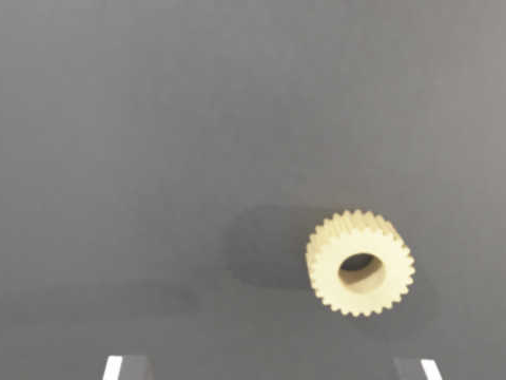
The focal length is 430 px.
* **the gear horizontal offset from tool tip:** right by 29 mm
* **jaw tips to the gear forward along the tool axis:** 24 mm
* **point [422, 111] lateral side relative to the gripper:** right
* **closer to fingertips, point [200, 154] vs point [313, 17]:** point [200, 154]
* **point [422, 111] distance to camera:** 112 mm
